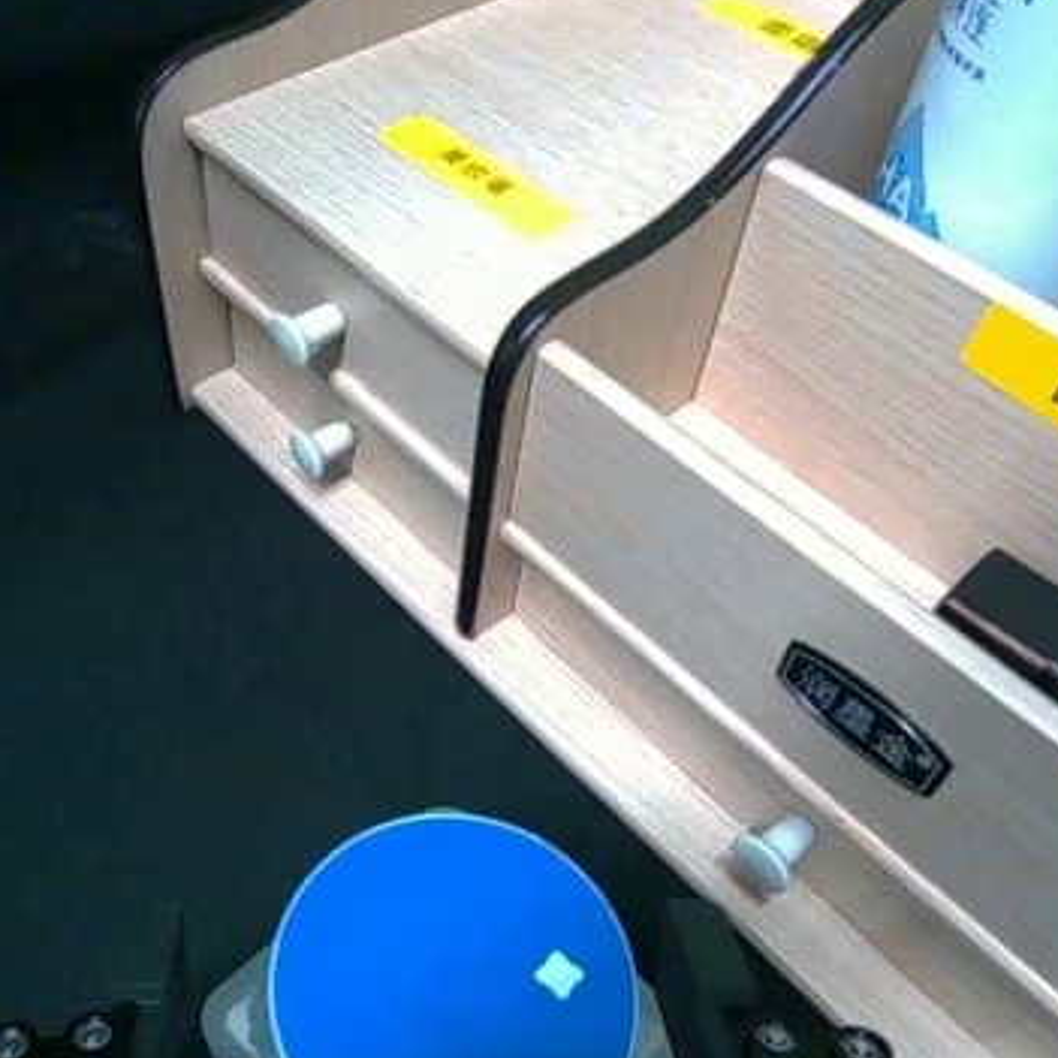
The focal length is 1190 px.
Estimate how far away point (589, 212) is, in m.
0.244
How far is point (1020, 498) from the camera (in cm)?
20.7
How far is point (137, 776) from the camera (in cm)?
25.3
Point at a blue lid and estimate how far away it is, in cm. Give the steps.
Position in the image: (453, 984)
Endpoints: (269, 994), (637, 994)
Span in pixels = 637 − 269 = 368 px
Physical span ≈ 5.3 cm
Distance = focal length × physical span / span in pixels = 1190 × 5.3 / 368 = 17.1 cm
